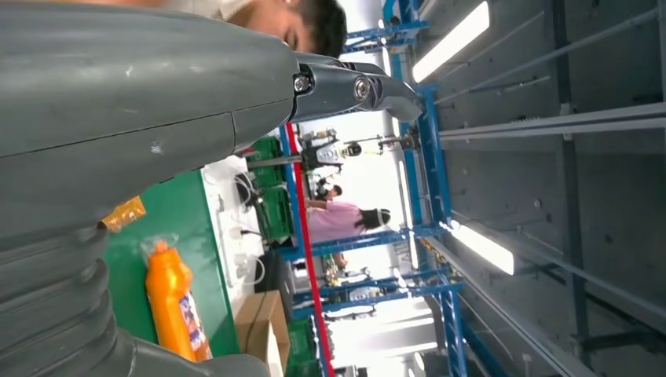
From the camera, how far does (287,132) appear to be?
2.501 metres

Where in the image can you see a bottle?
(179, 307)
